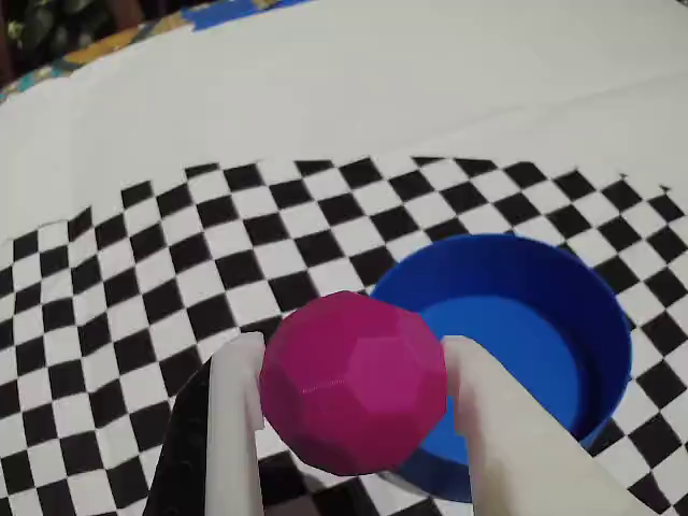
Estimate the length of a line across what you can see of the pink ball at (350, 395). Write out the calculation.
Real size ~ 3.4 cm
Edge pixels: (324, 469), (383, 302)
Apparent size = sqrt((383 - 324)**2 + (469 - 302)**2) = 177 px
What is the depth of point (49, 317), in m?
0.252
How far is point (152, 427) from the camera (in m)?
0.216
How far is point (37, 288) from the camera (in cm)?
26.5
